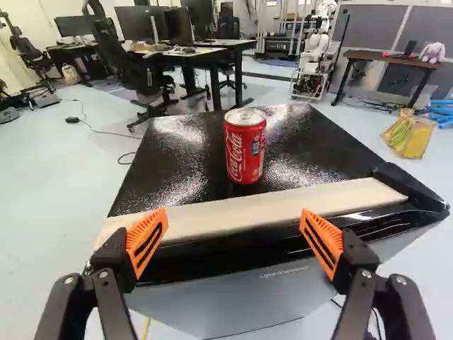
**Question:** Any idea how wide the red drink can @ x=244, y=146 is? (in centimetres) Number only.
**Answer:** 5.6

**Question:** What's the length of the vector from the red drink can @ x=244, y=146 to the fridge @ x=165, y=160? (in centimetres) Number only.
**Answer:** 18.6

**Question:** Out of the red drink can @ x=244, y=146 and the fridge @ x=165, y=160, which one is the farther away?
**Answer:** fridge

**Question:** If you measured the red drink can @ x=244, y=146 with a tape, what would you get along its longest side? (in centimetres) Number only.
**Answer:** 11.3

